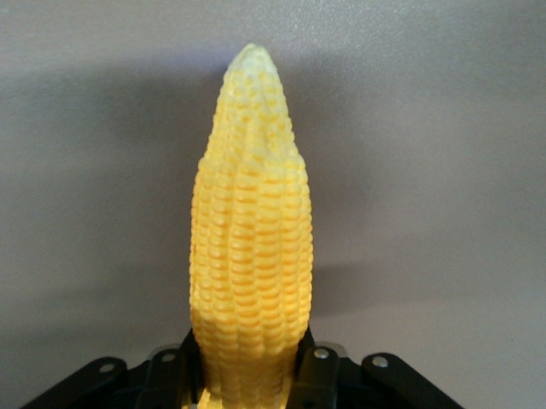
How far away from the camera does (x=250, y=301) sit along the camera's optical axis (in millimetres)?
112

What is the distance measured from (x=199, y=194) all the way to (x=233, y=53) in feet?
0.183

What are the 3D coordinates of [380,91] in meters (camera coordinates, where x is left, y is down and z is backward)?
(-0.041, -0.045, -0.130)

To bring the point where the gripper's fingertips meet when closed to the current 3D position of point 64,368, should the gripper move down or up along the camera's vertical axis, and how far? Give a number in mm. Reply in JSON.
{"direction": "down", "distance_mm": 35}

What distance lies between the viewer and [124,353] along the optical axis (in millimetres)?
186

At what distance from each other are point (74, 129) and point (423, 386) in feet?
0.513

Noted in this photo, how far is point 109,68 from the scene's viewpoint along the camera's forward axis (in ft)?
0.410

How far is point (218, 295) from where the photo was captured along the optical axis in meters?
0.112

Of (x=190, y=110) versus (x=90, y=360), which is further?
(x=90, y=360)

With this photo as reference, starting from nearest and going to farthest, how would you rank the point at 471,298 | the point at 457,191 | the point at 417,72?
1. the point at 417,72
2. the point at 457,191
3. the point at 471,298

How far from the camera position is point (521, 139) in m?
0.139

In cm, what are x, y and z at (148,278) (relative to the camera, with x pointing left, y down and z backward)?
(6.4, 3.6, -16.5)

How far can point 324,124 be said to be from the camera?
135mm

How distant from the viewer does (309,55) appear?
0.124 metres

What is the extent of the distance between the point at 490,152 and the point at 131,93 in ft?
0.495

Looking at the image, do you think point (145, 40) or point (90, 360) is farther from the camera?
point (90, 360)

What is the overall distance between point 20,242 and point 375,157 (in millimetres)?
169

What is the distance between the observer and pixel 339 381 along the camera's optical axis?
0.105 meters

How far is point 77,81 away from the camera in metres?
0.127

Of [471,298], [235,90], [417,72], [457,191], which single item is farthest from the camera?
[471,298]

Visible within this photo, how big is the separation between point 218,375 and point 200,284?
0.036 m

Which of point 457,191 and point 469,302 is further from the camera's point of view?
point 469,302

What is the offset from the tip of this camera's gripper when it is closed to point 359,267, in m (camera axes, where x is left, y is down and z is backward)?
(-0.053, -0.029, -0.001)

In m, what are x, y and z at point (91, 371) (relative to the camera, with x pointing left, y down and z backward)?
(0.059, 0.053, -0.105)

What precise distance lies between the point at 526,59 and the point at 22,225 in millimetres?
225

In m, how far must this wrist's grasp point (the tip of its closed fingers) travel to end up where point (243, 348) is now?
0.049

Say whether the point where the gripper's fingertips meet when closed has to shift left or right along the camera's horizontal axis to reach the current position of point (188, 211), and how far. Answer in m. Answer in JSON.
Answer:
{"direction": "left", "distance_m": 0.028}
